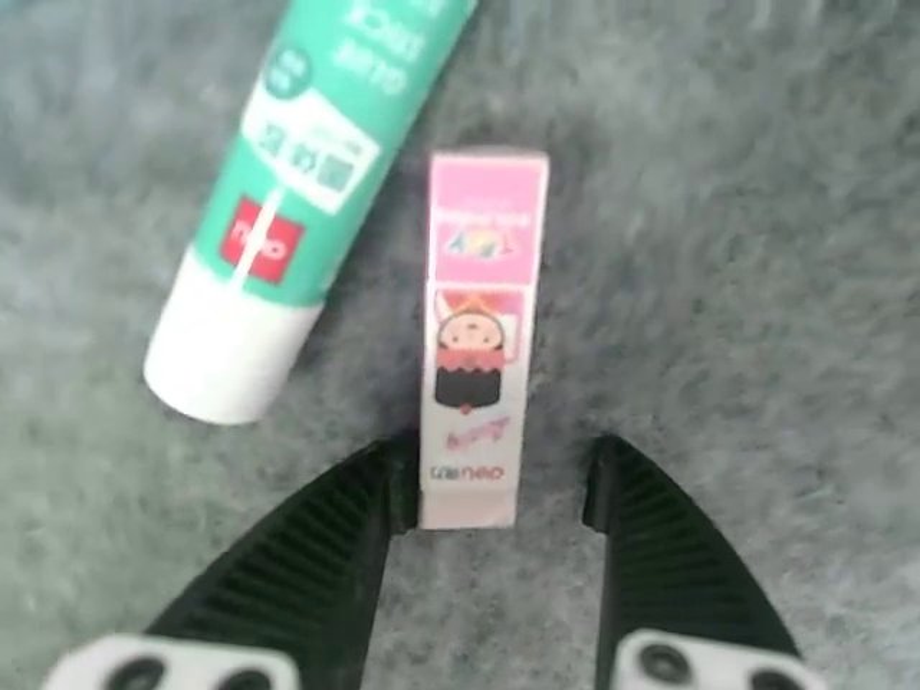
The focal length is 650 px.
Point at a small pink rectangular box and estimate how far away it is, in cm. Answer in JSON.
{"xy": [486, 204], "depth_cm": 9.0}
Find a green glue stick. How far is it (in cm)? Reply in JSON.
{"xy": [350, 72], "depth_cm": 7.9}
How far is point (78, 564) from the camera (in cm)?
12.5
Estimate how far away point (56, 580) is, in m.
0.126
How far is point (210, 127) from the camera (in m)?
0.097
